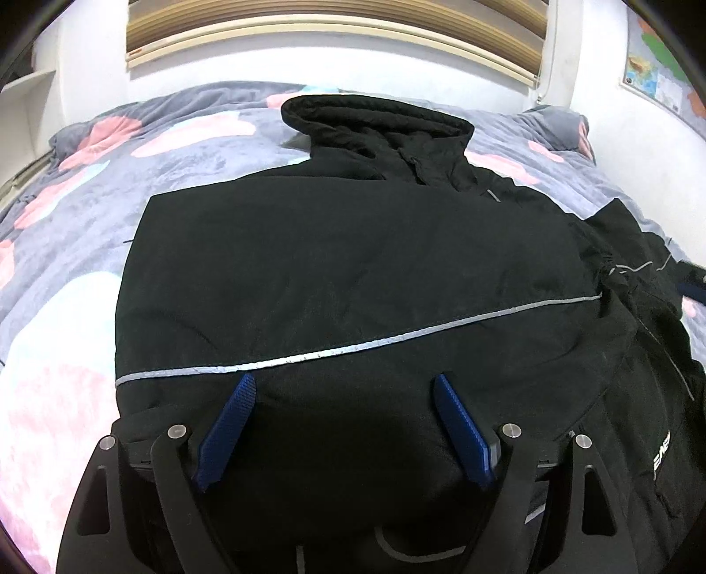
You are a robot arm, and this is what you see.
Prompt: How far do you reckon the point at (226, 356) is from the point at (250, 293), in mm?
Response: 33 mm.

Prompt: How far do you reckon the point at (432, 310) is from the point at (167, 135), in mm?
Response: 560 mm.

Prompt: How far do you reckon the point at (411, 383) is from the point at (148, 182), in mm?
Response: 361 mm.

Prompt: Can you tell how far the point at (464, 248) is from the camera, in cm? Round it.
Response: 15 cm.

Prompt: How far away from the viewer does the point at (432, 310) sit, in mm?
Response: 127 mm.

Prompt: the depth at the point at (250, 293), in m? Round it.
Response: 0.12 m.

